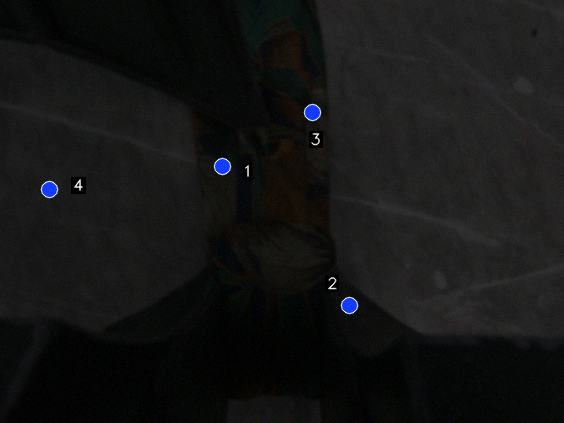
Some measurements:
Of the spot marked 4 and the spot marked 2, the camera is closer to the spot marked 2.
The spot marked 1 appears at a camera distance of 0.165 m.
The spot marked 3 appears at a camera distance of 0.167 m.
